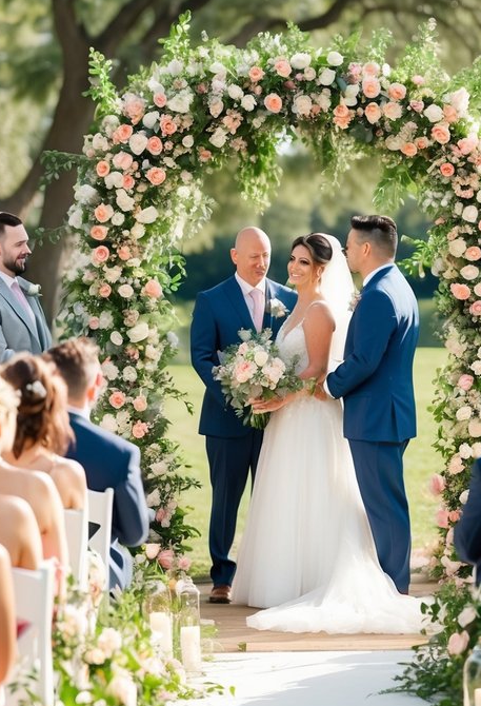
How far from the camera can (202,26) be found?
74.1 feet

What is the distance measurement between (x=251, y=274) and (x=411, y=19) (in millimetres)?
12742

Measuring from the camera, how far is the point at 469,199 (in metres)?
9.46

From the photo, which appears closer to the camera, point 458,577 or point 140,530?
point 140,530

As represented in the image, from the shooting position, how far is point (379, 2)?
22.2 meters

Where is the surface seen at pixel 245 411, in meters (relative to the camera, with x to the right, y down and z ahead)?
(0.03, 0.36, 10.10)

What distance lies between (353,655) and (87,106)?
1332 centimetres

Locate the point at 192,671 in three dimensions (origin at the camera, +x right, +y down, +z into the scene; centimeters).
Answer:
(-23, 154, 789)

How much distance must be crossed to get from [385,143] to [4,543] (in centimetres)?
564

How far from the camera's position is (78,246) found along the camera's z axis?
32.8 ft

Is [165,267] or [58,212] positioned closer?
[165,267]

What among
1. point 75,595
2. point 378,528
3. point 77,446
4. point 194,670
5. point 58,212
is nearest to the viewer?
point 75,595

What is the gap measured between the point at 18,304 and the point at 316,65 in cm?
223

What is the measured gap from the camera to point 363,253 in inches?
374

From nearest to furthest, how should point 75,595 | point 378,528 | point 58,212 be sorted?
point 75,595, point 378,528, point 58,212

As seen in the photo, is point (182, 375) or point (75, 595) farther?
point (182, 375)

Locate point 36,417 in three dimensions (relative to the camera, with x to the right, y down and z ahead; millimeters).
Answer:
(-725, 230, 5819)

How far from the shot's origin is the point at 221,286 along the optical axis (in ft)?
33.8

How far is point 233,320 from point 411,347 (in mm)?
1173

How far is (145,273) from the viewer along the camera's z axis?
32.3 feet

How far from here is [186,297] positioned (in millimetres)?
45262

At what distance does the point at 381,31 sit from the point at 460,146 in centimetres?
87

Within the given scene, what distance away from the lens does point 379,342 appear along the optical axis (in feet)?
30.8
